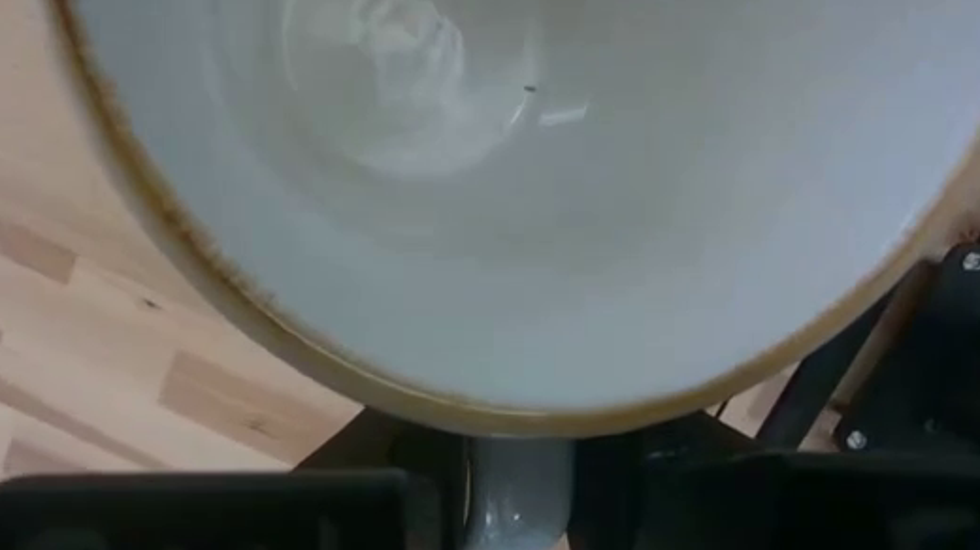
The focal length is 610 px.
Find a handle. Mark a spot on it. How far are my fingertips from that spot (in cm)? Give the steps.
Where the fingertips would meet: pixel (494, 341), depth: about 10.9 cm
Handle: pixel (519, 503), depth: about 8.0 cm
Forward = object depth - fingertip depth = 8.0 - 10.9 = -2.9 cm
Right of the fingertips: about 0.0 cm
Down from the fingertips: about 1.7 cm
Total distance = sqrt(forward^2 + right^2 + down^2) = sqrt((-2.9)^2 + 0.0^2 + 1.7^2) = 3.4 cm
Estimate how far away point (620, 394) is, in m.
0.066
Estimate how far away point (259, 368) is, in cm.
36.0
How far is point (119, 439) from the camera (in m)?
0.373
